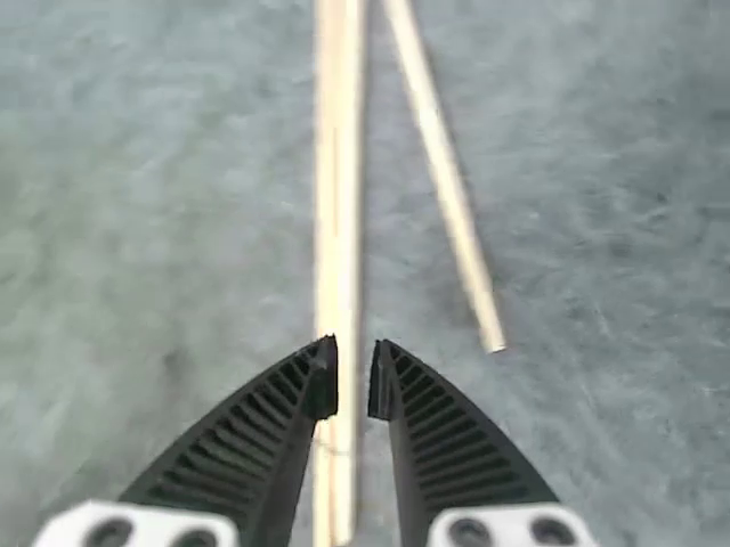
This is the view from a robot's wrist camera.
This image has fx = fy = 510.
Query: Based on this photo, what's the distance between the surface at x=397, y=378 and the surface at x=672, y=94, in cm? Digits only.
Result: 11.1
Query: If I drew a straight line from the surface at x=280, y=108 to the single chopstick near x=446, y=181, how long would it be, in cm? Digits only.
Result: 6.1
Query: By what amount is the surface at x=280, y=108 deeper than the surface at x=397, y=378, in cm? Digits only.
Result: 5.6
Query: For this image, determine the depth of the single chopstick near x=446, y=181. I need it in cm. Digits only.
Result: 15.5
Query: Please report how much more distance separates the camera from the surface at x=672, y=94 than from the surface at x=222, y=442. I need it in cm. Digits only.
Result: 5.0
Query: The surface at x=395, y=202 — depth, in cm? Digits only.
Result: 15.9
